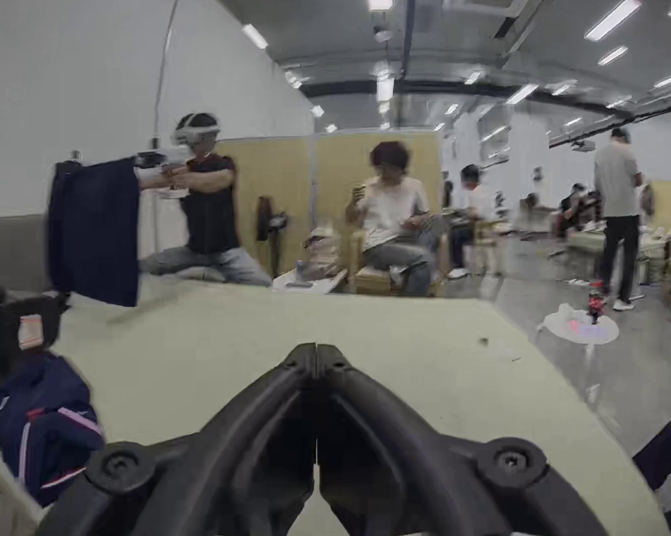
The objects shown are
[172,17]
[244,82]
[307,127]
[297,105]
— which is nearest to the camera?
[172,17]

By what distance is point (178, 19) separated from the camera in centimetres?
146.3

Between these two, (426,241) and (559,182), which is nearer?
(426,241)

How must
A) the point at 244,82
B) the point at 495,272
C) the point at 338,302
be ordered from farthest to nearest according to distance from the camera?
1. the point at 495,272
2. the point at 244,82
3. the point at 338,302

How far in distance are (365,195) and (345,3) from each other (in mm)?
5476

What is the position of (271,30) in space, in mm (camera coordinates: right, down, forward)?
(-1473, -5715, 5075)

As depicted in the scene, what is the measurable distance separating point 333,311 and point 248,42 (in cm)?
355.4

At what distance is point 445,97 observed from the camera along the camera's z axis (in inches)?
242.92

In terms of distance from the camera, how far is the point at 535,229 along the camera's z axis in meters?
6.29

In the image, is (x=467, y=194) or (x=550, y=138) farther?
(x=550, y=138)

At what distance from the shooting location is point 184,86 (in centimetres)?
179.8

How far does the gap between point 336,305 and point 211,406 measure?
0.67 m

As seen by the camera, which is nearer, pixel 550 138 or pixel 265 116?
pixel 265 116

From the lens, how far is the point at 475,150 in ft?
21.60

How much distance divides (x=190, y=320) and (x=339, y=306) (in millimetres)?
546

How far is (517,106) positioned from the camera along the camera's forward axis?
5.95 m

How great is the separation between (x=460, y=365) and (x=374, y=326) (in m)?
0.32

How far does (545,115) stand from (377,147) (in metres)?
7.87

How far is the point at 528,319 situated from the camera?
1.92m

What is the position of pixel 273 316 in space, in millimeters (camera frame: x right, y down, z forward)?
(-213, 173, 960)

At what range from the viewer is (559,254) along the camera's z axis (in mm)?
3860

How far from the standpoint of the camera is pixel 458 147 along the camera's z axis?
664.0 cm

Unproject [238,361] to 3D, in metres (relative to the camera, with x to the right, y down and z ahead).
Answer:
(-0.236, 0.240, 0.662)
